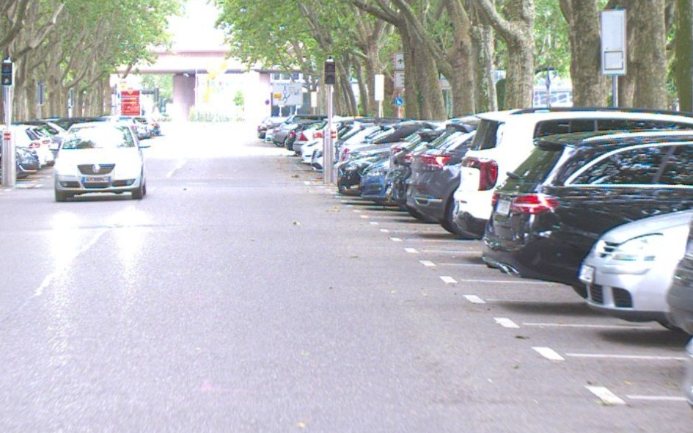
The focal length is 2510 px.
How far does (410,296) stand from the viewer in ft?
71.1

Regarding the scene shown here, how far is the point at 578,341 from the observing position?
1779 centimetres

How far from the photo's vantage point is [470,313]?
65.7 feet

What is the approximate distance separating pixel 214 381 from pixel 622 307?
429cm

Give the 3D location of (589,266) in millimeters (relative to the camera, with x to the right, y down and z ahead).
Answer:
(1891, 381, 19700)

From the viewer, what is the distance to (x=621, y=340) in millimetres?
17967

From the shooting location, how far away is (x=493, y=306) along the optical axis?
20.9 meters

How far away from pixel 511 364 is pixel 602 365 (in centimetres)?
65

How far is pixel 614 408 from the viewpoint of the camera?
532 inches

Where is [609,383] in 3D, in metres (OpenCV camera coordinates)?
(1.55, 0.98, 14.94)

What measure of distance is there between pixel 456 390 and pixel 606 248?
5634 mm

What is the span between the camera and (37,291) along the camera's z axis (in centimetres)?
2155

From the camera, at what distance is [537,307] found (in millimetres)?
20798

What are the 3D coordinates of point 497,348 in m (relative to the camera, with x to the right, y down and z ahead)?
(1.01, 0.87, 16.92)

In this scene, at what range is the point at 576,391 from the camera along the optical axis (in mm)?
14357

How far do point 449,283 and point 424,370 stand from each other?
810 cm
